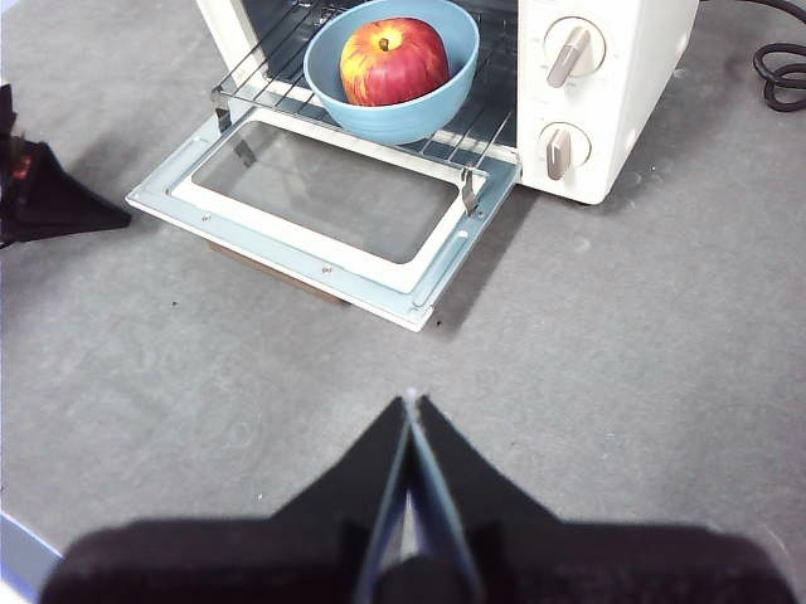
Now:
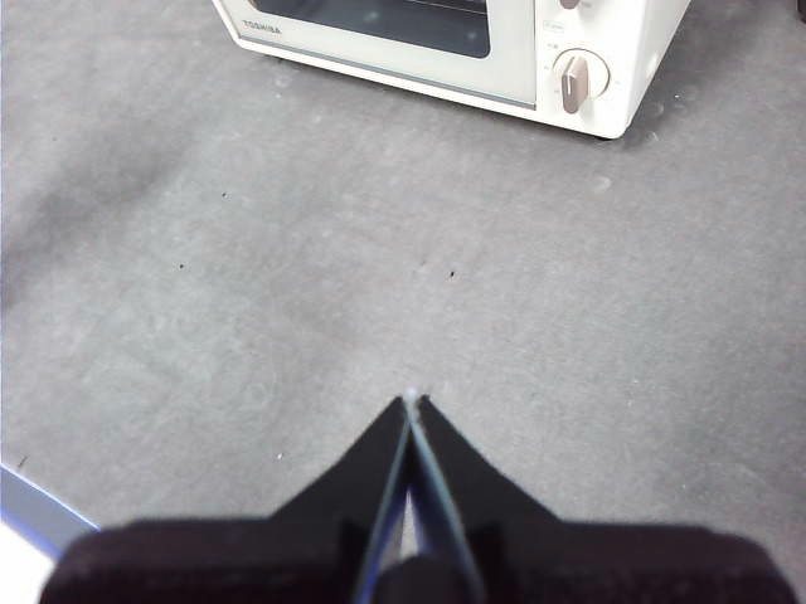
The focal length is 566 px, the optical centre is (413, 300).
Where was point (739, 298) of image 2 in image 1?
[709, 359]
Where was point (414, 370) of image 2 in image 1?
hidden
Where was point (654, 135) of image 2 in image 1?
[631, 202]
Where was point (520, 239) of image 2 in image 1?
[504, 293]
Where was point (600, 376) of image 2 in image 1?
[577, 429]
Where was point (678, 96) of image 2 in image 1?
[654, 168]
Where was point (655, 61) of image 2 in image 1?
[634, 134]
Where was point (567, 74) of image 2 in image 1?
[552, 145]
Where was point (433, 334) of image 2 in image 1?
[418, 380]
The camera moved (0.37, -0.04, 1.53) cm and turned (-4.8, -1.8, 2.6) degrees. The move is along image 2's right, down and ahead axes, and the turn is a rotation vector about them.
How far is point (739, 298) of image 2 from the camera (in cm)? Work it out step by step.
Same point in image 1: (709, 359)
Lens distortion: small
Without the rotation = (709, 359) rotated by (4.8, 1.8, -2.6) degrees = (732, 298)
Shift in x = 732 − 739 = -7 px, too small to triangulate
Estimated depth ≈ 36.1 cm
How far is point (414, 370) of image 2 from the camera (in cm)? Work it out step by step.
Same point in image 1: hidden, so can't triangulate
Estimated depth ≈ 38.1 cm
